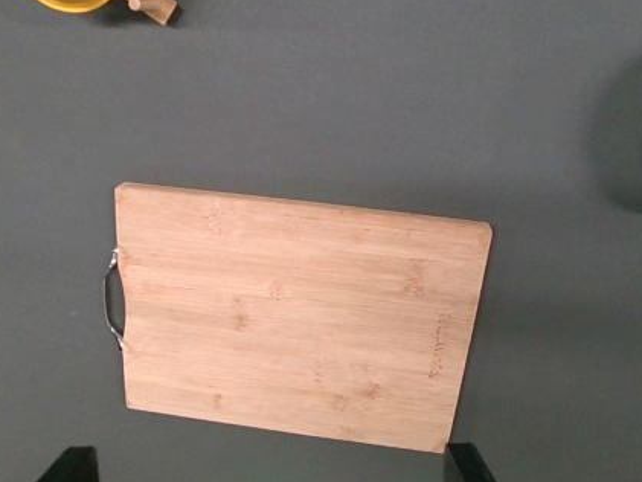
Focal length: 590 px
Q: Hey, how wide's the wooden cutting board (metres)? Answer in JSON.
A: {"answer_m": 0.325}
